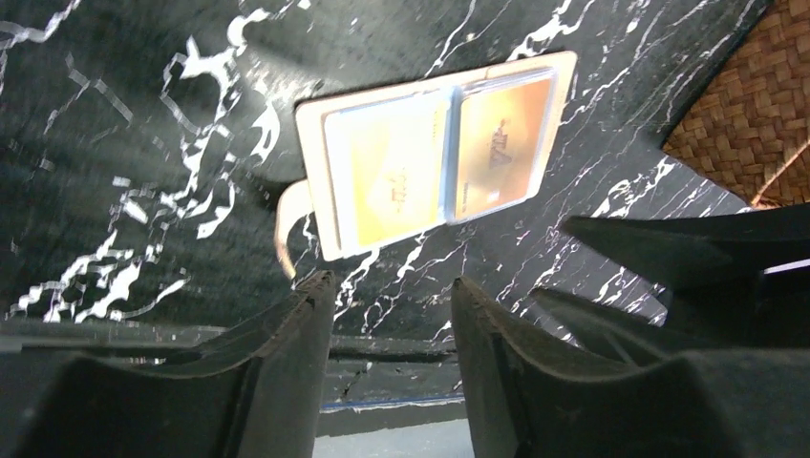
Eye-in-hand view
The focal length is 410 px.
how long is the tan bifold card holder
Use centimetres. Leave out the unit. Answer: 17.8
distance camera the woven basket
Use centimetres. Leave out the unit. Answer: 29.0
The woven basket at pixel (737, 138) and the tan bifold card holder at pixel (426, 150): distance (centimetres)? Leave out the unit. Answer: 23.6
